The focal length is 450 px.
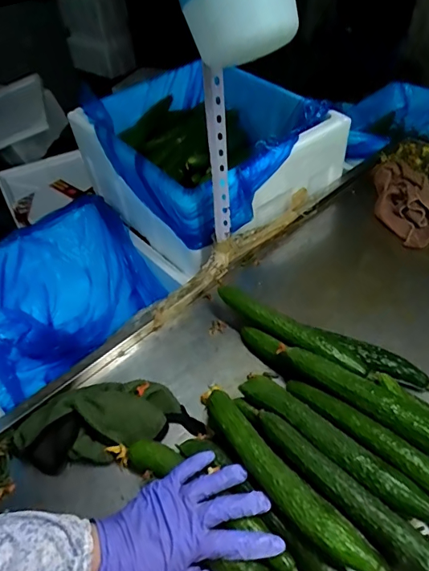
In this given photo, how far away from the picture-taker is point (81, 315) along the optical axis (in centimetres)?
109.0

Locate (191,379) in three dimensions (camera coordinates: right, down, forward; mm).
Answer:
(-32, 133, 629)

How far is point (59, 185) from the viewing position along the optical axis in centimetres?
197.7

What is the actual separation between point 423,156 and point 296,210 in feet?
1.147

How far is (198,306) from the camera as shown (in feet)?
2.386

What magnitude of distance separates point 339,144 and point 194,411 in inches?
22.15

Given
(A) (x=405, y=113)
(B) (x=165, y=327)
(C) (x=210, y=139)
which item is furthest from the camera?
(A) (x=405, y=113)

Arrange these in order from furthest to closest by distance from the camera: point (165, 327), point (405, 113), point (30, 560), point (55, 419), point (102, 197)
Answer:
1. point (405, 113)
2. point (102, 197)
3. point (165, 327)
4. point (55, 419)
5. point (30, 560)

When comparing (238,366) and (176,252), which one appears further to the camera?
(176,252)

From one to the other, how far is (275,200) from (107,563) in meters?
0.627

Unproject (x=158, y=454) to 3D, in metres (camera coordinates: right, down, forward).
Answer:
(-0.064, 0.195, 0.514)

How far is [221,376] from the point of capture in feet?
2.051

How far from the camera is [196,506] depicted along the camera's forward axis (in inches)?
17.89

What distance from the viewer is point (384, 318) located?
691mm

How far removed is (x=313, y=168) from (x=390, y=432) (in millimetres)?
518

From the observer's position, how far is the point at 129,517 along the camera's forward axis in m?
0.454

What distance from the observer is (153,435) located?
0.561m

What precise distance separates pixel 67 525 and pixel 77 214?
0.762 metres

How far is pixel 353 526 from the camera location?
0.442 m

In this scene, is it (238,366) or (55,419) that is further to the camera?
(238,366)

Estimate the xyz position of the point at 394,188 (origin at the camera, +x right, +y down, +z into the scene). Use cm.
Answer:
(33.7, -18.1, 83.3)

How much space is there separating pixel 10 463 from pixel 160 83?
32.65 inches
